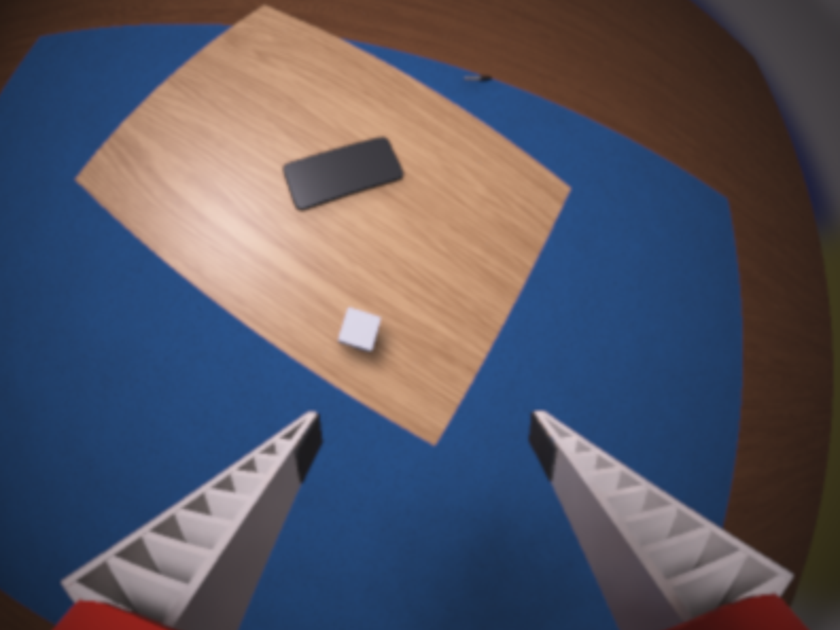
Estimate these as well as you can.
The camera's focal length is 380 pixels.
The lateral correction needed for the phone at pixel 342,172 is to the left.
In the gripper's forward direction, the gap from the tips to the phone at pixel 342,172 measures 33.5 cm.
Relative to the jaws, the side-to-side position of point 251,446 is 18.9 cm to the left.
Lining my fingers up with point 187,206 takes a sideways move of 28.9 cm to the left.
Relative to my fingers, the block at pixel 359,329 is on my left.
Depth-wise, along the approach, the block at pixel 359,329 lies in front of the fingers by 25.3 cm.
